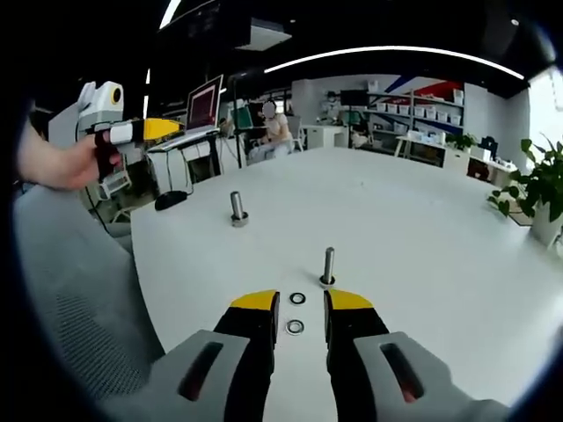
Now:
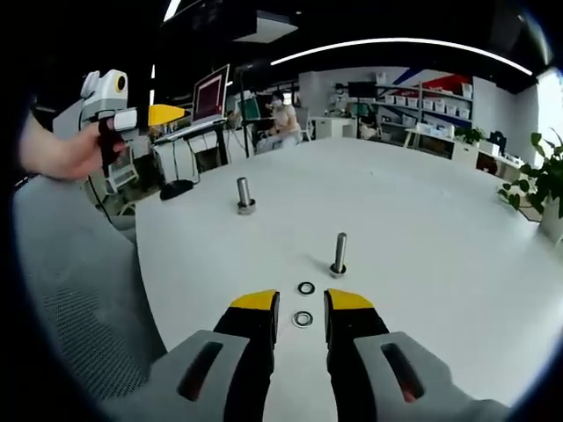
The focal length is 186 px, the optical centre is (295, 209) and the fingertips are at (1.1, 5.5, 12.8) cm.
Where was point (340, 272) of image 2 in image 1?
[330, 283]
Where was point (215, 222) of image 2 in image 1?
[209, 234]
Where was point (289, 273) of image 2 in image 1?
[282, 283]
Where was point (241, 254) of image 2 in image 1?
[235, 265]
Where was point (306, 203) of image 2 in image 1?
[297, 215]
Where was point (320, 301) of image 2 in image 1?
[311, 310]
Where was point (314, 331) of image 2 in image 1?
[307, 337]
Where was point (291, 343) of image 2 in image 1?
[287, 347]
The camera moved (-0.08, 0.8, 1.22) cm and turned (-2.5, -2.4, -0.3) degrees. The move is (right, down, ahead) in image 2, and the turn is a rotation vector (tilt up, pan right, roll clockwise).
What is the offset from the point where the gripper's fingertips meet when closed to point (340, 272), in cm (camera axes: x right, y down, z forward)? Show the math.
Same point in image 1: (330, 283)
Lens distortion: small
Without the rotation = (330, 283) rotated by (2.5, 2.4, 0.3) degrees = (337, 275)
Parallax in x = 337 − 340 = -3 px, too small to triangulate
Depth ≈ 20.5 cm
Right of the camera ≈ 5.3 cm
Down from the camera ≈ 7.4 cm
From the fingertips = (right, down, depth) − fingertips = (5.3, 7.4, 20.5) − (1.1, 5.5, 12.8) = (4.2, 1.9, 7.7) cm
Between the fingers? no
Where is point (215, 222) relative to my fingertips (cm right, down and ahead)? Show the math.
Same point in image 1: (209, 234)
Lens distortion: small
Without the rotation = (209, 234) rotated by (2.5, 2.4, 0.3) degrees = (219, 225)
Parallax in x = 219 − 215 = 4 px, too small to triangulate
Depth ≈ 32.3 cm
Right of the camera ≈ -15.0 cm
Down from the camera ≈ 2.5 cm
From the fingertips = (right, down, depth) − fingertips = (-15.0, 2.5, 32.3) − (1.1, 5.5, 12.8) = (-16.1, -3.0, 19.5) cm
Between the fingers? no
